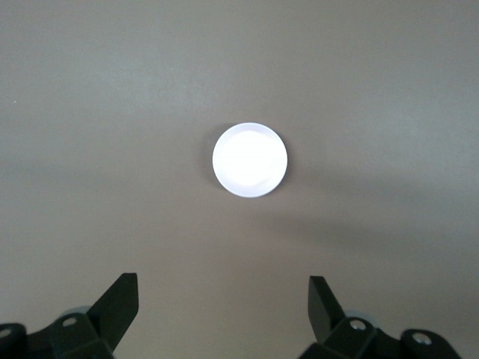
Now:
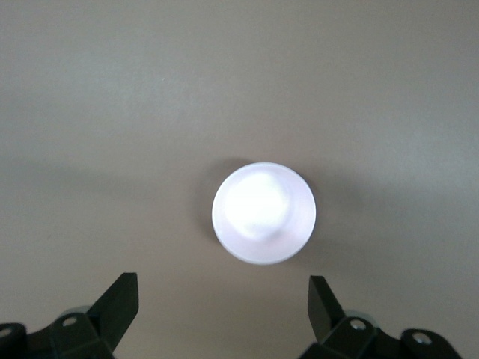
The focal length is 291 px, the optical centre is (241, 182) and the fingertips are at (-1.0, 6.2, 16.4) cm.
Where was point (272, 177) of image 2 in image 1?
[255, 134]
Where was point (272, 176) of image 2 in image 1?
[255, 133]
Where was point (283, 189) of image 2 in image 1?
[264, 142]
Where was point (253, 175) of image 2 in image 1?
[241, 133]
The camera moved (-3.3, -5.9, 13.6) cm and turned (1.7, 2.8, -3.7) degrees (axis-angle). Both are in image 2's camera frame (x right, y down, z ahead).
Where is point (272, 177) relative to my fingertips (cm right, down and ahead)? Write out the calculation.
In image 1: (255, 134)
Lens distortion: small
Corrected for the turn = (255, 134) rotated by (-1.7, -2.8, 3.7) degrees = (244, 143)
Disparity in y = 143 − 177 = -34 px
Pixels from centre = 143 − 182 = -39 px
Depth = (focal length × move down − pixels from centre × move ahead) / disparity = (291 × (-5.9) − (-39) × 13.6) / (-34) = (-1716.9 − (-530.4)) / (-34) = -1186.5 / (-34) = 34.9 cm
Right of the camera = (x − centre x) × depth / focal length = (272 − 241) × 34.9 / 291 = 3.7 cm
Down from the camera = (y − centre y) × depth / focal length = (177 − 182) × 34.9 / 291 = -0.6 cm
Offset = (right, down, depth) − fingertips = (3.7, -0.6, 34.9) − (-1.0, 6.2, 16.4) = (4.7, -6.8, 18.5) cm
Would the fingertips close on that exact spot? no
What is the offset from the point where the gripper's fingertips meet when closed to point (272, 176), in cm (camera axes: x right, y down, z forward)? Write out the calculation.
In image 1: (255, 133)
Lens distortion: small
Corrected for the turn = (255, 133) rotated by (-1.7, -2.8, 3.7) degrees = (244, 142)
Disparity in y = 142 − 176 = -34 px
Pixels from centre = 142 − 182 = -40 px
Depth = (focal length × move down − pixels from centre × move ahead) / disparity = (291 × (-5.9) − (-40) × 13.6) / (-34) = (-1716.9 − (-544)) / (-34) = -1172.9 / (-34) = 34.5 cm
Right of the camera = (x − centre x) × depth / focal length = (272 − 241) × 34.5 / 291 = 3.7 cm
Down from the camera = (y − centre y) × depth / focal length = (176 − 182) × 34.5 / 291 = -0.7 cm
Offset = (right, down, depth) − fingertips = (3.7, -0.7, 34.5) − (-1.0, 6.2, 16.4) = (4.7, -6.9, 18.1) cm
Would the fingertips close on that exact spot? no
